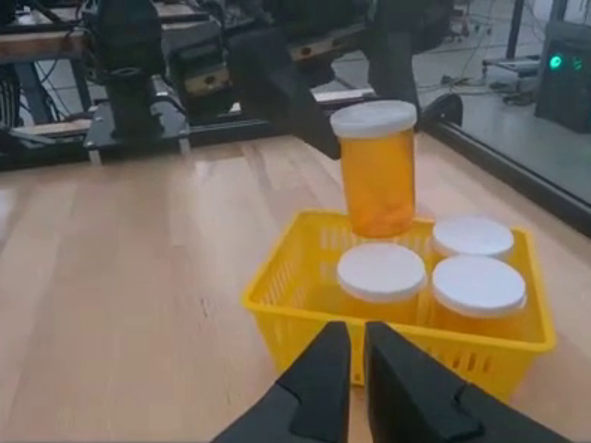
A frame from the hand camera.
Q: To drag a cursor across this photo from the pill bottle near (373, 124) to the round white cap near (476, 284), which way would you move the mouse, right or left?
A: Right.
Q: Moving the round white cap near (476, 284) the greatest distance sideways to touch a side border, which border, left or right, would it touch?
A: Left.
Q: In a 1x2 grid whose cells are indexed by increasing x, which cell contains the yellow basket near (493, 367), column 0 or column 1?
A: Column 1.
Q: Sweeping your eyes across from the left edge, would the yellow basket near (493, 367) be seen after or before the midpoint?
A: After.
